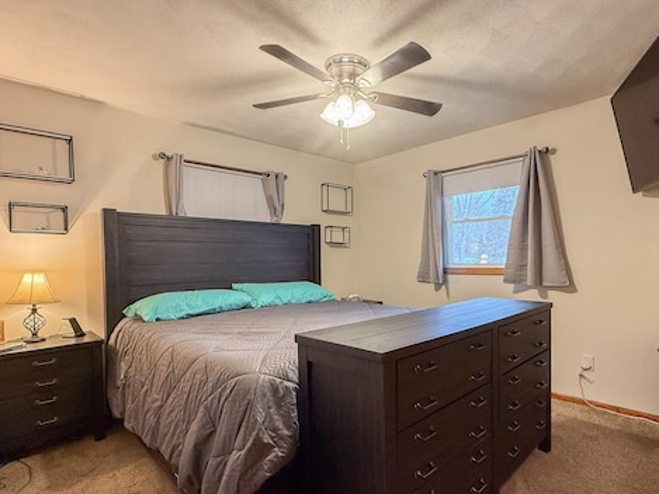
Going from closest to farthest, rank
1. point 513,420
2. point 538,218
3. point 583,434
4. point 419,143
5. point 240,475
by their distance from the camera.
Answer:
point 240,475 → point 513,420 → point 583,434 → point 538,218 → point 419,143

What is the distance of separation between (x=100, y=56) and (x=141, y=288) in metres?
1.61

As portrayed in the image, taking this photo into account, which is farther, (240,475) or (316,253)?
(316,253)

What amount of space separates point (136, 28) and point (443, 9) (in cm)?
159

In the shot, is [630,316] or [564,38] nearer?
[564,38]

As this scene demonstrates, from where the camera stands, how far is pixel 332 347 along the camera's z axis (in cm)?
133

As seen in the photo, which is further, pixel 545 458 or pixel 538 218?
pixel 538 218

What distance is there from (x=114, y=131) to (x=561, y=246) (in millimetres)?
3723

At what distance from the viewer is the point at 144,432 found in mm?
2056

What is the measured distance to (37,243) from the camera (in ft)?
9.44

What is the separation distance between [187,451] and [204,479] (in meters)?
0.16

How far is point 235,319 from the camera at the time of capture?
2655 millimetres

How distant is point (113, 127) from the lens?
3225 mm

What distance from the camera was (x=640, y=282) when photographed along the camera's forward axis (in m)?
2.65

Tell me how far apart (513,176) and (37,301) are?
3.76 m

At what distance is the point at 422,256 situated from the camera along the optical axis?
3.97 metres

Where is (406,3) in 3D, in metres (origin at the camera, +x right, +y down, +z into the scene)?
(0.38, -1.16, 1.88)

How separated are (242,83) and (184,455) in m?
2.30

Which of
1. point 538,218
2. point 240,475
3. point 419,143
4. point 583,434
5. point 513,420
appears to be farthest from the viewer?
point 419,143

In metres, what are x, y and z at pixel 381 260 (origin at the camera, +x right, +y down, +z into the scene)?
(0.64, 0.17, 4.53)

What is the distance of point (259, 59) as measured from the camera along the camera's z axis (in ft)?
7.97

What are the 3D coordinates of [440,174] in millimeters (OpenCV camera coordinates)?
(1158, -737, 3893)

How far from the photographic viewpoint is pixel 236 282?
3.65m
